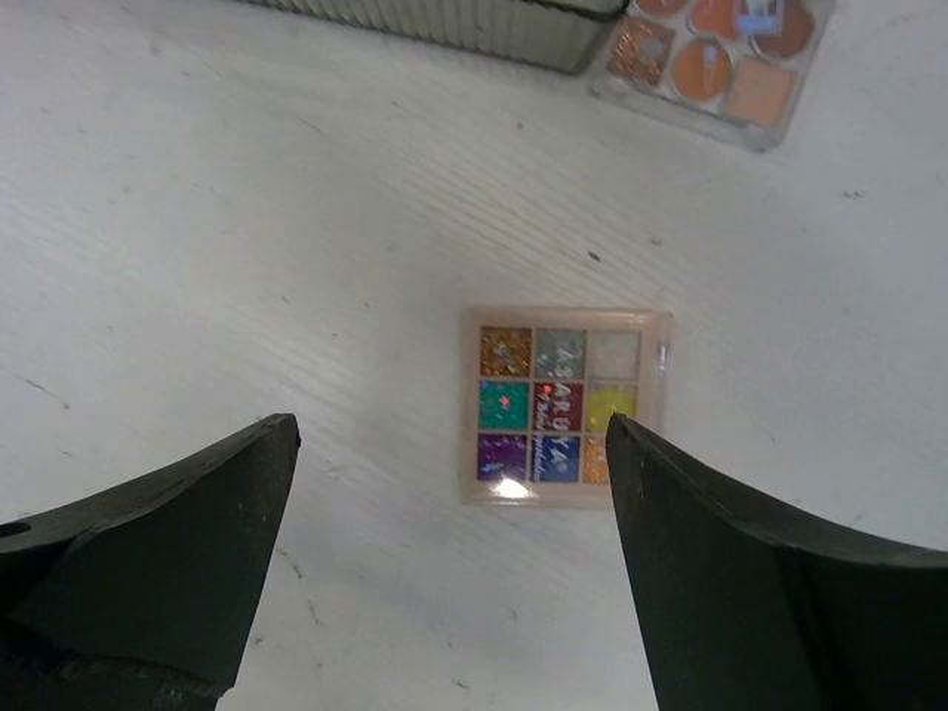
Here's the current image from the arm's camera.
Q: How far ahead of the fingertips is the pink palette located at (723, 51), measured along the gripper's pointing direction?
(1) 7 centimeters (2) 12 centimeters
A: 2
Q: Work out how far the gripper fingertips are from the multicoloured palette located at (566, 402).
(1) 10 centimeters (2) 7 centimeters (3) 15 centimeters (4) 22 centimeters
A: 2
Q: Relative to my fingertips, how far to the side is the pink palette located at (723, 51)?
(1) left 9 centimeters (2) right 9 centimeters
A: 2
